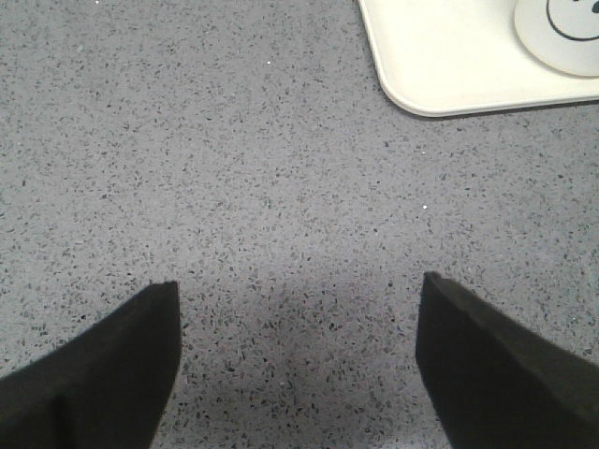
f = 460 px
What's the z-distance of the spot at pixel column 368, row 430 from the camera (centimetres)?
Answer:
22.3cm
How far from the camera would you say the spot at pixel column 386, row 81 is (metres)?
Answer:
0.297m
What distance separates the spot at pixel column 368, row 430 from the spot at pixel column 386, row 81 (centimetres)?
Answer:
20.3cm
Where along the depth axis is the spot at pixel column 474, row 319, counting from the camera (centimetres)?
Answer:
8.9cm
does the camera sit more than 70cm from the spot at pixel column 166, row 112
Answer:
No
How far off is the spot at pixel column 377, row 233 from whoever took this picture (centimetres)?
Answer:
26.6cm
